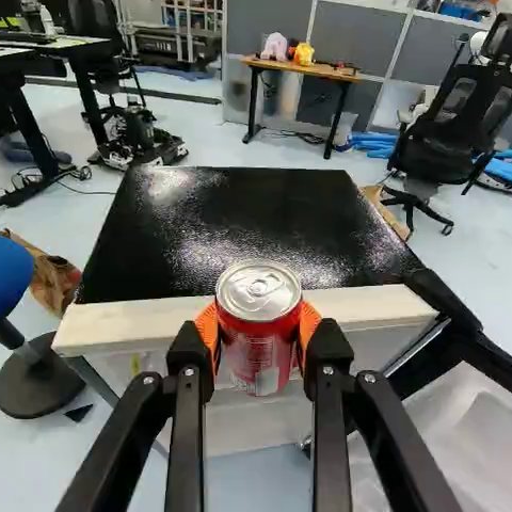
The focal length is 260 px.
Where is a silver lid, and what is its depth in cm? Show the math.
Location: (257, 290)
Opposite edges: (217, 290), (301, 290)
Span in pixels = 301 - 217 = 84 px
Real span: about 5.6 cm
Distance from the camera = focal length * real span / span in pixels = 260 * 5.6 / 84 = 17.3 cm
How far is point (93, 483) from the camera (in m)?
0.081
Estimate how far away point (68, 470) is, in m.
0.771
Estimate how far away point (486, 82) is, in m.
1.201
